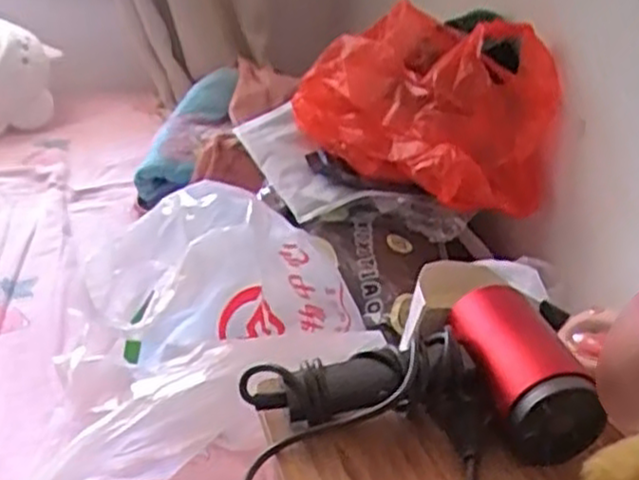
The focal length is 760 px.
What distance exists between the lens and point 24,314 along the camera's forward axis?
1010 mm

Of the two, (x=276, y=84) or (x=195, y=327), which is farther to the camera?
(x=276, y=84)

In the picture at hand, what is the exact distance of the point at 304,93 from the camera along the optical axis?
124.6cm

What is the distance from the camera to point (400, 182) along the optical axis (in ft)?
3.676

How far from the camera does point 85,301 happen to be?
0.881 metres

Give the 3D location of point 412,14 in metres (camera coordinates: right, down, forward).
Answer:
(0.143, -0.348, 1.173)

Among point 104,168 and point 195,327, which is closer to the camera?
point 195,327

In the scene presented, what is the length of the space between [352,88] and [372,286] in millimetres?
345

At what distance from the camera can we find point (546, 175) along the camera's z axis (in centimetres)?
105.6

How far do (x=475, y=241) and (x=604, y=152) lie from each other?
0.704 ft

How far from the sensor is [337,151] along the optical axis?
1157mm

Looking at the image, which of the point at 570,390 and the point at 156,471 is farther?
the point at 156,471

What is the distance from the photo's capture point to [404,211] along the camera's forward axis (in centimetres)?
111.6

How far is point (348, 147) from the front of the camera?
1.161 meters

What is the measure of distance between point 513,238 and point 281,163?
364mm

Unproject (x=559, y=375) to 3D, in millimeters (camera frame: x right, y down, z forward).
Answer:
(155, 87, 496)

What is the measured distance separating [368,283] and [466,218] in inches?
7.74

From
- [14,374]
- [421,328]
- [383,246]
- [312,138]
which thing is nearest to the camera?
[421,328]

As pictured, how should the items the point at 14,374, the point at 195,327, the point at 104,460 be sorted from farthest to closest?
the point at 14,374, the point at 195,327, the point at 104,460

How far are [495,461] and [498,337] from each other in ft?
0.275

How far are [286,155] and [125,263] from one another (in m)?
0.391

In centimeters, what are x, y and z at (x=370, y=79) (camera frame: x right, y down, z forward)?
(7.9, -24.7, 116.8)

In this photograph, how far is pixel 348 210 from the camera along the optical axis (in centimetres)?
110.2
